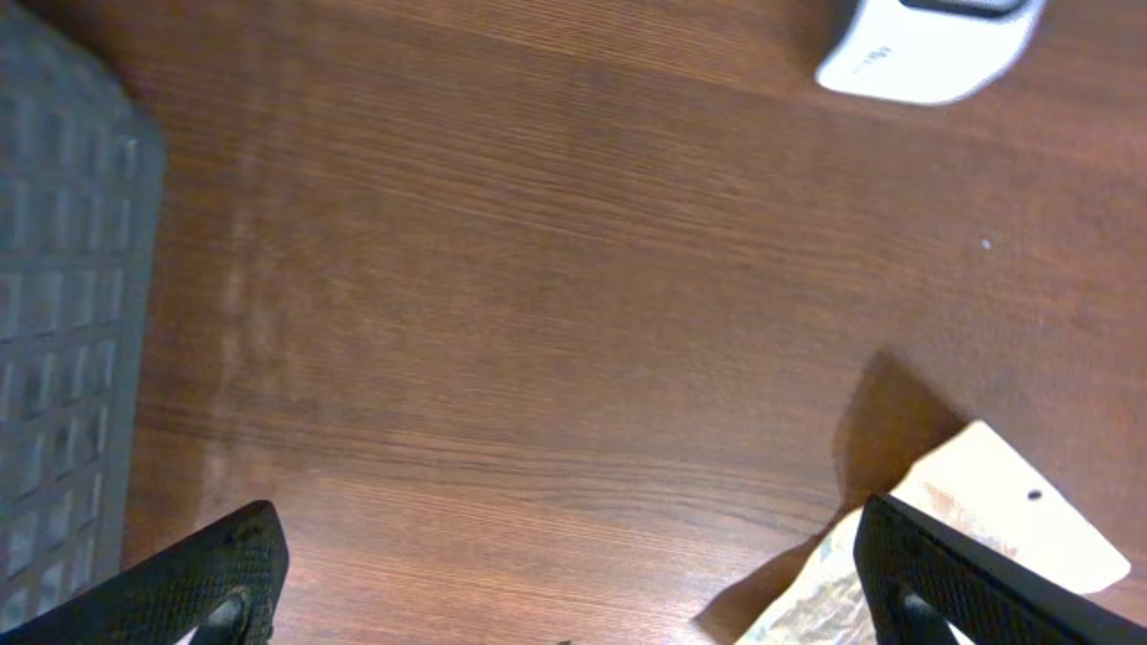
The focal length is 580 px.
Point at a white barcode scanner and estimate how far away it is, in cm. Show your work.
Pixel: (922, 51)
Endpoints: (832, 52), (1020, 52)
Size in the image = 1020 - 832 = 188 px
Physical size: about 9.4 cm
Depth = focal length * physical size / size in the image = 580 * 9.4 / 188 = 29.0 cm
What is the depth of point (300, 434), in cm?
35.6
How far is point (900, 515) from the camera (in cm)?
8.4
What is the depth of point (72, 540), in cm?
29.5
